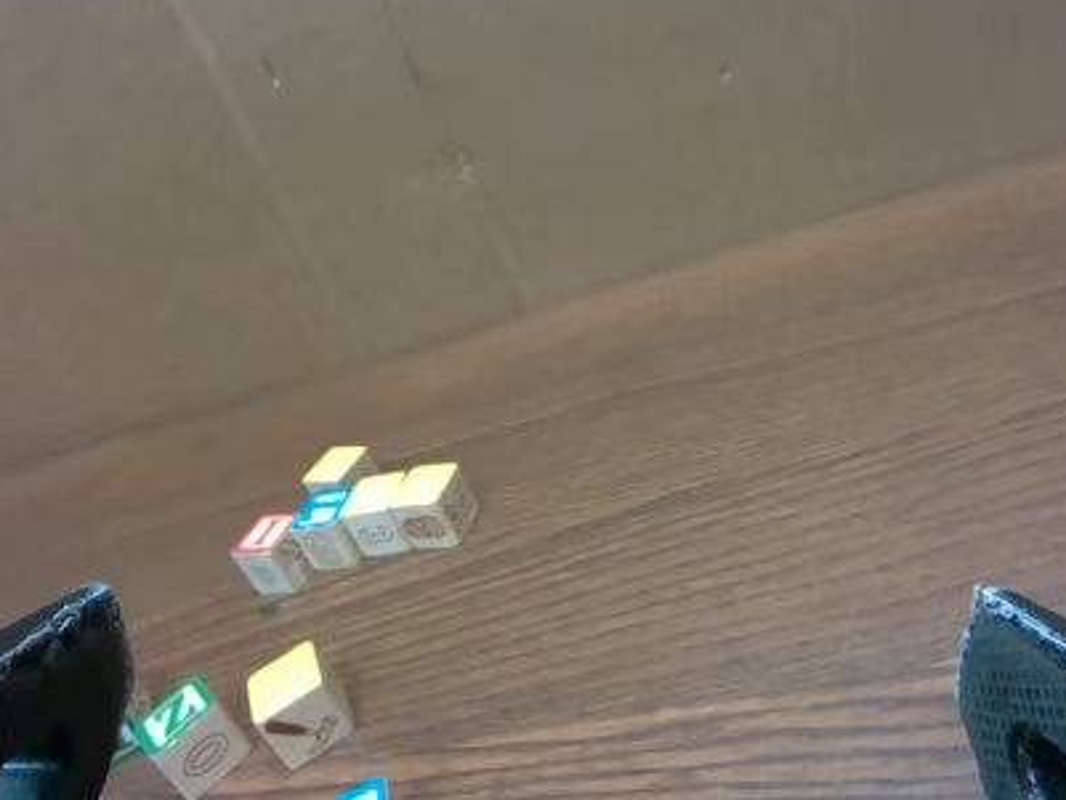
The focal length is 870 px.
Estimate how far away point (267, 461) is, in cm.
61.3
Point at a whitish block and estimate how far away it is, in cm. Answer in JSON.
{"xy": [301, 716], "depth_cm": 34.2}
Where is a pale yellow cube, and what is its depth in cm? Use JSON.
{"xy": [431, 498], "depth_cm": 42.8}
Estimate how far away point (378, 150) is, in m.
0.620
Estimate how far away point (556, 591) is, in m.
0.381
